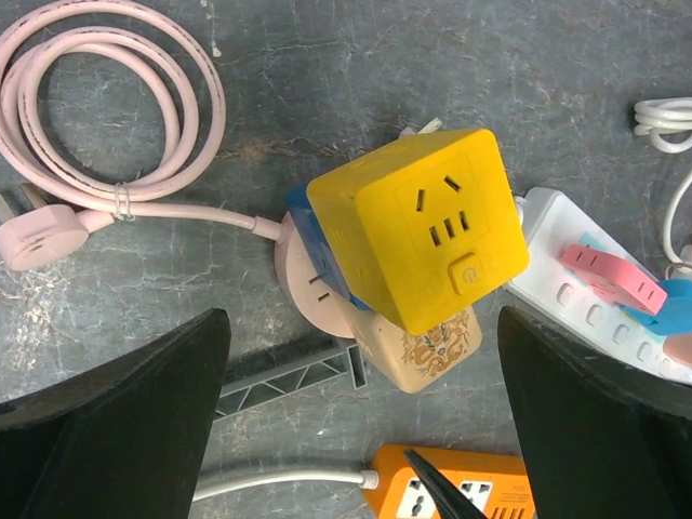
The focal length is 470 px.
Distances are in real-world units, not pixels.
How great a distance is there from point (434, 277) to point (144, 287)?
0.182 meters

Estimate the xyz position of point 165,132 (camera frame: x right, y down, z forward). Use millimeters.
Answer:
(-96, -68, 254)

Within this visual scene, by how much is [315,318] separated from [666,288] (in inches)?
10.56

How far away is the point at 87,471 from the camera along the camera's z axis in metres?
0.076

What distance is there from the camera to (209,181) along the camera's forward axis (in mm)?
273

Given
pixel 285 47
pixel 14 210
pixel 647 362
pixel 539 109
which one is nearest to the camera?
pixel 14 210

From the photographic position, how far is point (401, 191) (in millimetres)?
157

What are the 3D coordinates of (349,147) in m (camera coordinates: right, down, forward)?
(0.003, -0.071, 0.299)

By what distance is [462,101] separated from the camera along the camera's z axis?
32.0 centimetres

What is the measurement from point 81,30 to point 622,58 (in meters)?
0.378

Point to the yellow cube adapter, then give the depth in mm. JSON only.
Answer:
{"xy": [422, 233], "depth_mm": 162}

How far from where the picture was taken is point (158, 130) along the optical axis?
0.258 metres

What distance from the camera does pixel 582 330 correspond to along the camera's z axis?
0.373m

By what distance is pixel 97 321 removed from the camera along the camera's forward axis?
26.9 cm

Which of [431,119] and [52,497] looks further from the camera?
[431,119]

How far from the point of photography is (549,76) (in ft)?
1.123

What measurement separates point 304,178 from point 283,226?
3.5 cm
